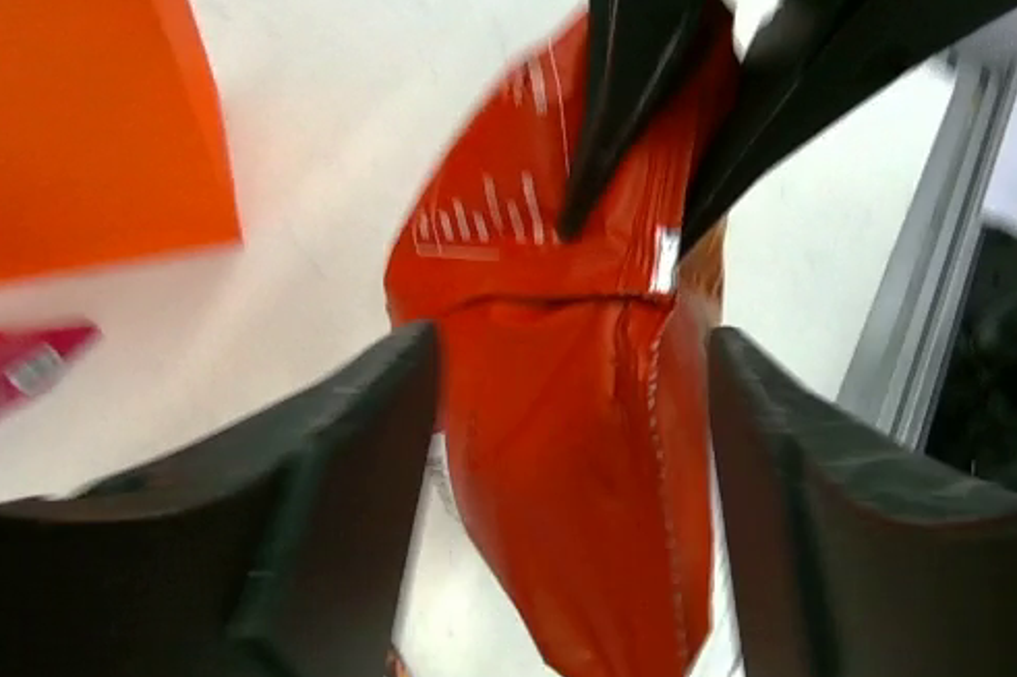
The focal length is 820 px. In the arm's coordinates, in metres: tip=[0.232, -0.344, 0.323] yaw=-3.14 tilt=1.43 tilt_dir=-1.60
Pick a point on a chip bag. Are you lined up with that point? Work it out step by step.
Chip bag: at (576, 338)
Where the gripper would land if it went straight down: (559, 368)
Gap right in the picture ≈ 0.003 m
Gap up in the picture ≈ 0.006 m
Picture right, in the arm's axes = (cos(yaw), sin(yaw)) = (cos(-3.14), sin(-3.14)) = (-1.000, -0.002)
Picture up, in the arm's axes = (-sin(yaw), cos(yaw)) = (0.002, -1.000)
Move = gap right * picture right + gap up * picture up = 0.003 * (-1.000, -0.002) + 0.006 * (0.002, -1.000) = (-0.003, -0.006) m
New position = tip + move = (0.232, -0.344) + (-0.003, -0.006) = (0.229, -0.350) m
Length of the move = sqrt((-0.003)^2 + (-0.006)^2) = 0.007 m
Lined up (within 0.02 m)? 0.007 < 0.02, so yes
